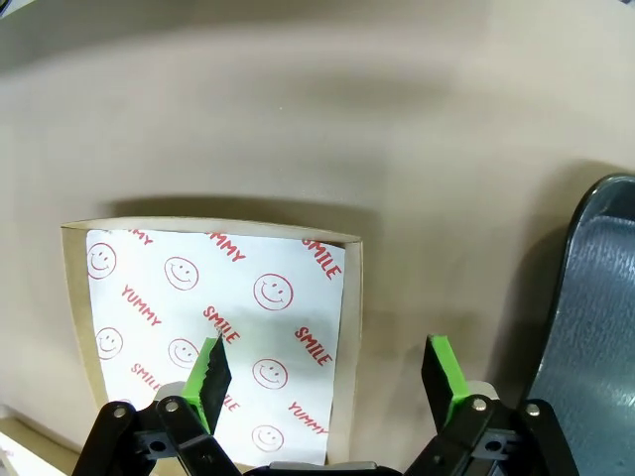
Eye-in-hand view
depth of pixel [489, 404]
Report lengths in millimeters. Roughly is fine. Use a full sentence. Pixel [489, 404] is at a depth of 94 mm.
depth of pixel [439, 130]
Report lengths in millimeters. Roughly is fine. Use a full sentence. Pixel [439, 130] is at a depth of 135 mm.
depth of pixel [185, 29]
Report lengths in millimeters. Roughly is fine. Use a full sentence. Pixel [185, 29] is at a depth of 136 mm.
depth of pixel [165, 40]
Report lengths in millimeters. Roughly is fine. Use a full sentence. Pixel [165, 40] is at a depth of 137 mm.
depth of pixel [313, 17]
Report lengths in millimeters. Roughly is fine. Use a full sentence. Pixel [313, 17] is at a depth of 130 mm.
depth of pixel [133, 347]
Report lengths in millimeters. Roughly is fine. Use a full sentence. Pixel [133, 347] is at a depth of 174 mm.
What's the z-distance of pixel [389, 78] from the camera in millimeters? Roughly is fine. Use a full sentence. Looking through the camera, pixel [389, 78] is about 133 mm away.
